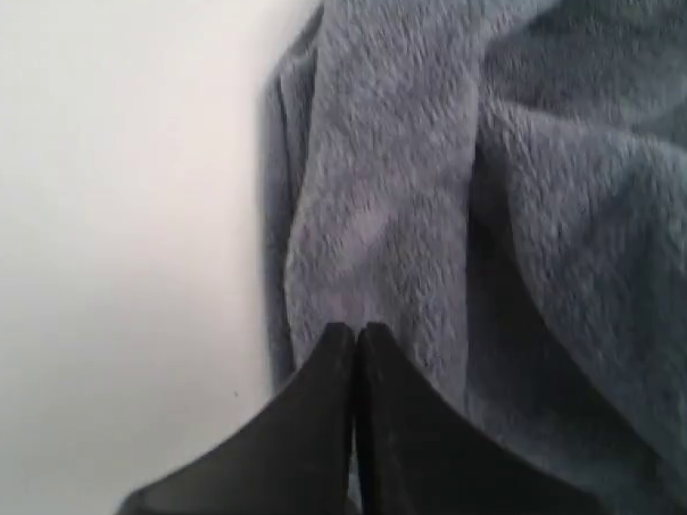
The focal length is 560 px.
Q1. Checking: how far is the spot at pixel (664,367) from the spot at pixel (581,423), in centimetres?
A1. 5.8cm

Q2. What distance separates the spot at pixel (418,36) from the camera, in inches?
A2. 6.6in

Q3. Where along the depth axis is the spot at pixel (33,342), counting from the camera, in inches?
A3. 8.7in

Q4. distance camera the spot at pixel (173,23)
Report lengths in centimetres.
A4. 24.4cm

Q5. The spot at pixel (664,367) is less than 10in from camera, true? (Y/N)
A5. Y

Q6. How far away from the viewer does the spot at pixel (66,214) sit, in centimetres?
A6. 22.9cm

